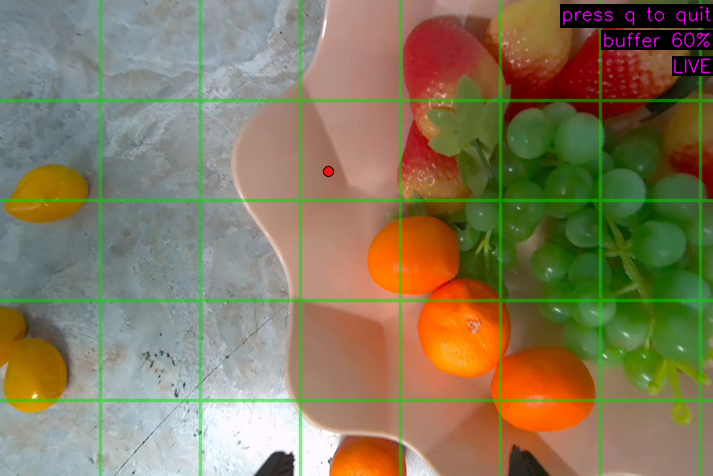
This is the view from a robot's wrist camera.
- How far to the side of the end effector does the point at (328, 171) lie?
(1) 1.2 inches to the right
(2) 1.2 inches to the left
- (2) 1.2 inches to the left
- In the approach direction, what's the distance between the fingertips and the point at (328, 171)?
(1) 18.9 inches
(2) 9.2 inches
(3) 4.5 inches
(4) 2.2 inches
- (3) 4.5 inches
